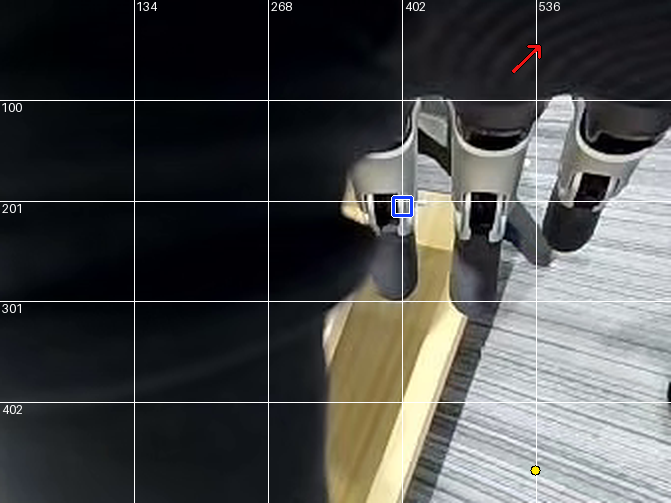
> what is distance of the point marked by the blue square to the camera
14.2 centimetres.
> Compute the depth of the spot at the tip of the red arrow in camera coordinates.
7.2 centimetres.
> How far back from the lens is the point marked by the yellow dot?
55.1 centimetres.
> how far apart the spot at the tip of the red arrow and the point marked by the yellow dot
56.4 centimetres.
